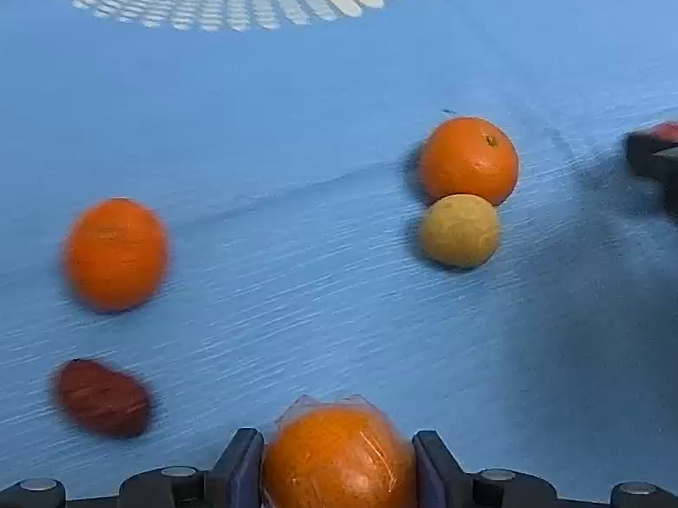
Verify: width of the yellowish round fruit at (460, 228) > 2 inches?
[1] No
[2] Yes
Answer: [1]
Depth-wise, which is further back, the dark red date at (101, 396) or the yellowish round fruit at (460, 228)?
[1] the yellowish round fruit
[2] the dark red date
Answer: [1]
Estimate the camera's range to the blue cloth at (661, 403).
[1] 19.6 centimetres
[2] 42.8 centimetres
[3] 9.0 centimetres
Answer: [1]
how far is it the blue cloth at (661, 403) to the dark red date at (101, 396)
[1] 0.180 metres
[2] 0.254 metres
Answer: [1]
